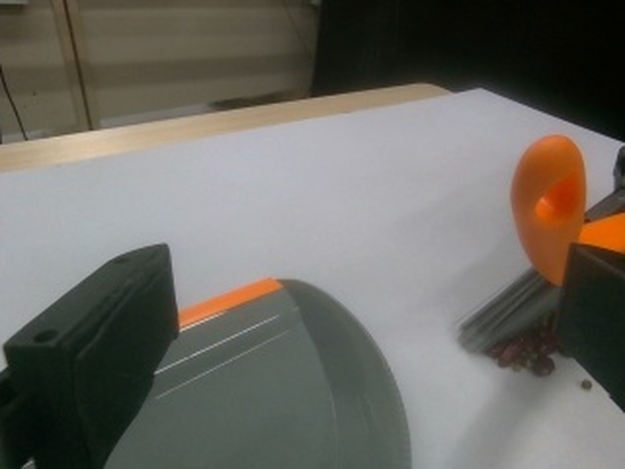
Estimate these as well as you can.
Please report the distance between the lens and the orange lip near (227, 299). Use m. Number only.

0.235

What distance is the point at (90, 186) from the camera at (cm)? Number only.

31.8

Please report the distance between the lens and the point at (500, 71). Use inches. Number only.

38.3

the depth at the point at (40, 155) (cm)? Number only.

37.9

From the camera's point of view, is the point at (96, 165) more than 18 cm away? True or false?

True.

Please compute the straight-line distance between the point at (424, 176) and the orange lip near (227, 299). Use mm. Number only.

239

